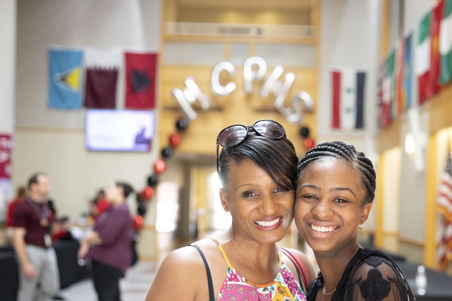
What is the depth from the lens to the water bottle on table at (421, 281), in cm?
512.9
